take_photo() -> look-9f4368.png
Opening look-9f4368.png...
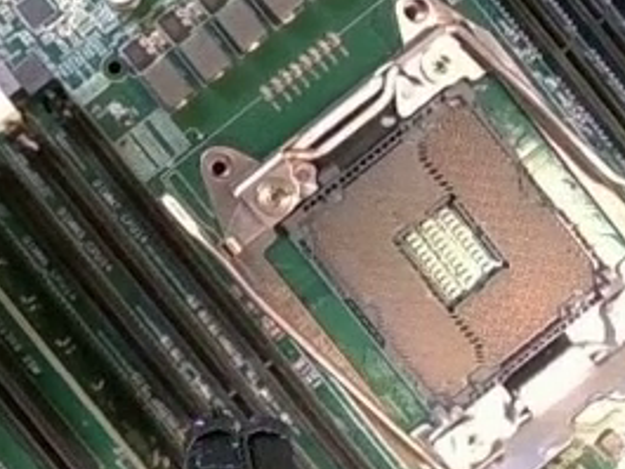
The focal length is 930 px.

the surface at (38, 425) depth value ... 7.7 in
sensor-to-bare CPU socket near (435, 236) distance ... 8.5 in
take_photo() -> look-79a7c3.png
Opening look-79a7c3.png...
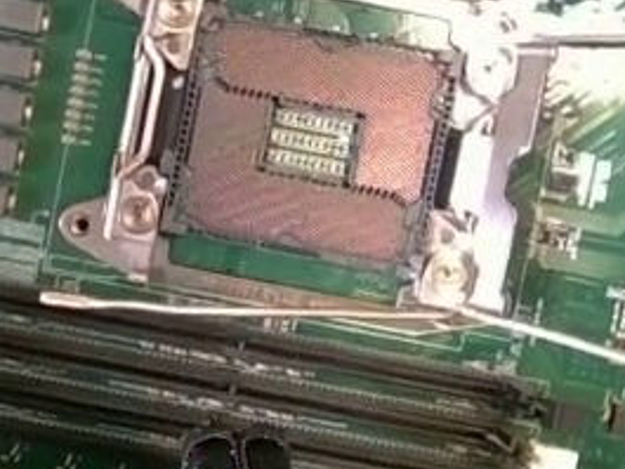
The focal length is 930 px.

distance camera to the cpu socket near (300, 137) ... 8.3 in
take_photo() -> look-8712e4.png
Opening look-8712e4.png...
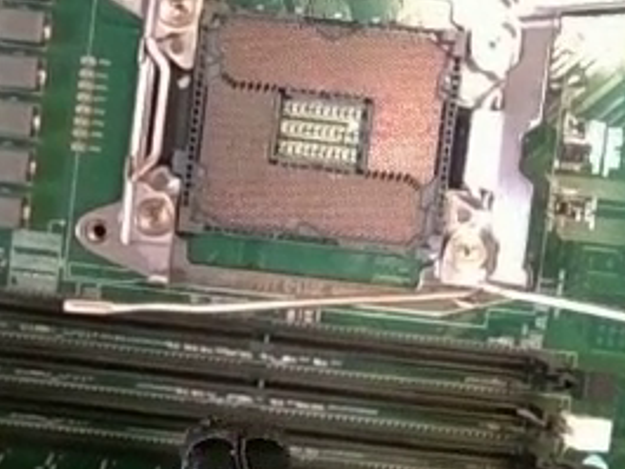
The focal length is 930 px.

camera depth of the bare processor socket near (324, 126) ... 8.3 in
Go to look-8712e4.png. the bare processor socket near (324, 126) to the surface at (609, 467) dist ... 4.0 in
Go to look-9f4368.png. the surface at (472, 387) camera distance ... 8.5 in
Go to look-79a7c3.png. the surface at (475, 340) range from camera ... 8.6 in
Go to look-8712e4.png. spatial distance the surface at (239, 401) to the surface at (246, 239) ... 1.4 in
